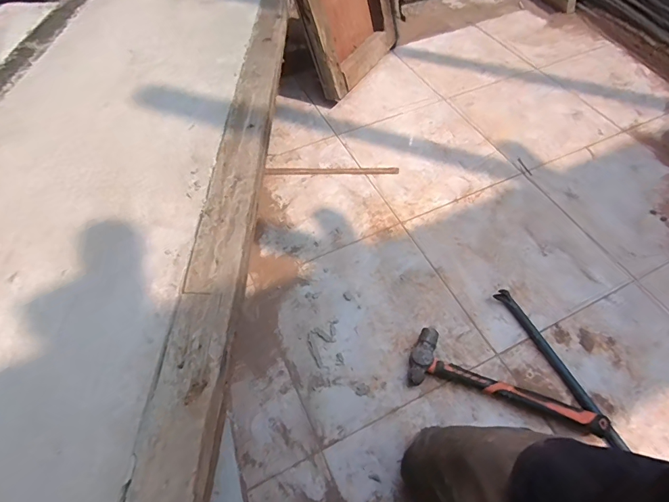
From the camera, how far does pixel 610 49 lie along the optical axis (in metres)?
1.403

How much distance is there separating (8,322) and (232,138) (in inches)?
15.62

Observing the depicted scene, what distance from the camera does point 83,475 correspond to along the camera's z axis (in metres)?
0.387

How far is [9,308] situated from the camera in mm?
506

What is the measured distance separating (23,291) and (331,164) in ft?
2.657

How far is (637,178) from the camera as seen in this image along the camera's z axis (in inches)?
43.30

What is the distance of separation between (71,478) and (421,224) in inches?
33.09

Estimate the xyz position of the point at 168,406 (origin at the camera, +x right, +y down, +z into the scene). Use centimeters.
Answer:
(-17.0, 16.1, 42.5)

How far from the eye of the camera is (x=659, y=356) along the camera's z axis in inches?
31.16

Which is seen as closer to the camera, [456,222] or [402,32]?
[456,222]

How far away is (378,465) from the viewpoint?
28.06 inches

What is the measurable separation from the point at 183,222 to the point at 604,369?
33.10 inches

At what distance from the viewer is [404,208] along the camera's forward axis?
1.058 metres

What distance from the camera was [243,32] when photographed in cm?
91.6

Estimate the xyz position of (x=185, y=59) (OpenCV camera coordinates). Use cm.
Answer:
(-30.5, -39.4, 84.4)

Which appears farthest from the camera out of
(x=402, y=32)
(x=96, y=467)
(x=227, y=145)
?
(x=402, y=32)

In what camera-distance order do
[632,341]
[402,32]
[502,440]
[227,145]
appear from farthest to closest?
[402,32]
[632,341]
[227,145]
[502,440]

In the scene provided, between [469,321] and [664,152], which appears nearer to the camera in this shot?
[469,321]

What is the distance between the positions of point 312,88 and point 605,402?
1181 millimetres

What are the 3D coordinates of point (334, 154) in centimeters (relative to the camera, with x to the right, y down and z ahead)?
(0.2, -28.6, 118.5)

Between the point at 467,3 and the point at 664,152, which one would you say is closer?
the point at 664,152

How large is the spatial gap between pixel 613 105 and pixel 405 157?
735 millimetres

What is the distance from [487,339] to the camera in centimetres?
84.3
